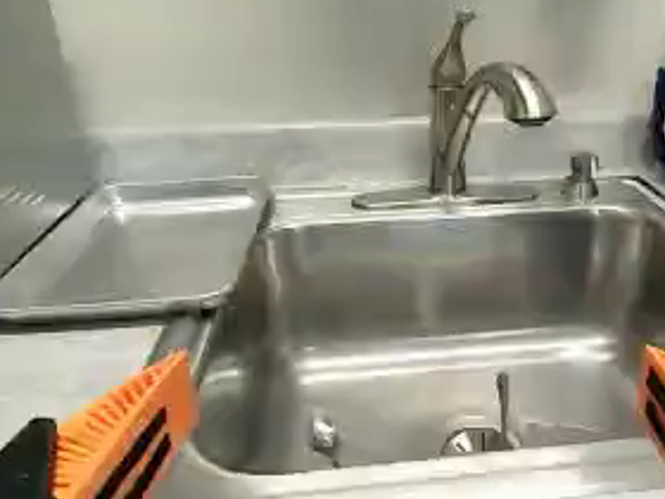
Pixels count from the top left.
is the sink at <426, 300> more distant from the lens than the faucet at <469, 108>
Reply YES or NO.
YES
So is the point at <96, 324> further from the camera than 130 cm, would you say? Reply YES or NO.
NO
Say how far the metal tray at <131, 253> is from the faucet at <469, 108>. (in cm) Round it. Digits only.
43
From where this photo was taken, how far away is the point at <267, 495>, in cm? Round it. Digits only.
38
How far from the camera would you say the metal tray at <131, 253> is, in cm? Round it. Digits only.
70
